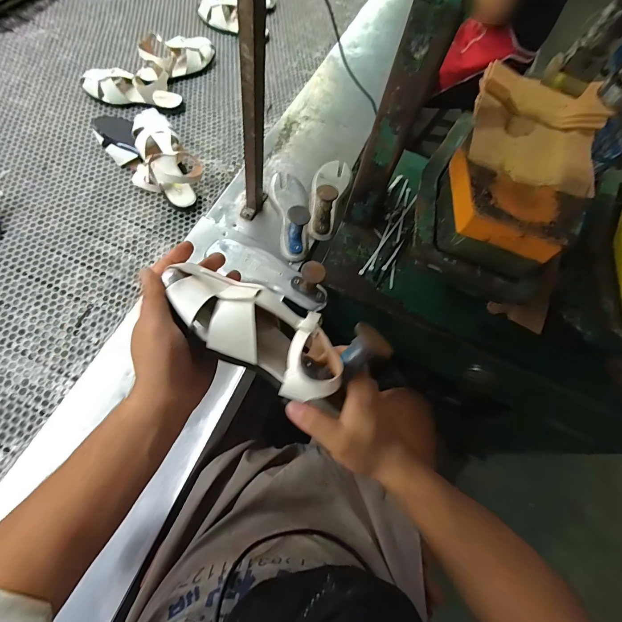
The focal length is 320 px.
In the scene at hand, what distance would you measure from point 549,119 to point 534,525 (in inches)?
53.41

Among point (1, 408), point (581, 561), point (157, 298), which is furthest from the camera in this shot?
point (581, 561)

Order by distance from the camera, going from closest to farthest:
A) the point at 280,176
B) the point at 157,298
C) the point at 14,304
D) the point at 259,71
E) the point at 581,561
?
the point at 157,298
the point at 259,71
the point at 14,304
the point at 280,176
the point at 581,561

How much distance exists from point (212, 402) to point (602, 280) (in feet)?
2.39

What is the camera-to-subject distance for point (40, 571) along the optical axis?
0.28m

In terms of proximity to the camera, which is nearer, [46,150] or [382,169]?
[382,169]

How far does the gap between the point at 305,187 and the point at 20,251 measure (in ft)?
2.07

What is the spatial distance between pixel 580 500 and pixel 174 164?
1.79m

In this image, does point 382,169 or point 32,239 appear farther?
point 32,239

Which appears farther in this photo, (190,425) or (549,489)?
(549,489)

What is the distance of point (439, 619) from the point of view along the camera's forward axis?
49.0 centimetres

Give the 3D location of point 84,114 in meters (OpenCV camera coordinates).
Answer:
(-0.605, -0.525, 0.842)

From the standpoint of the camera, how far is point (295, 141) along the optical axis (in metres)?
0.85

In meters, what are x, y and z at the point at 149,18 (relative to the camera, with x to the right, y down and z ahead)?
(-0.534, -0.968, 1.042)

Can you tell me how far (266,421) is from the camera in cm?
63.2

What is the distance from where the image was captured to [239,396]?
0.59m

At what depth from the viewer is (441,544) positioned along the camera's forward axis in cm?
32.0

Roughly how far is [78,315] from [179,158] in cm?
42.5

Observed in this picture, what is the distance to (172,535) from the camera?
1.499 feet

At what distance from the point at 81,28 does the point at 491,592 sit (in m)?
1.61

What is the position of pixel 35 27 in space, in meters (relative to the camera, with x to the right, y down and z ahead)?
(-0.843, -0.867, 0.966)

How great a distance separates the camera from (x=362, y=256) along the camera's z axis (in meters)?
0.70

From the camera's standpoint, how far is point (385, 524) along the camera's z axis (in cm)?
50.4
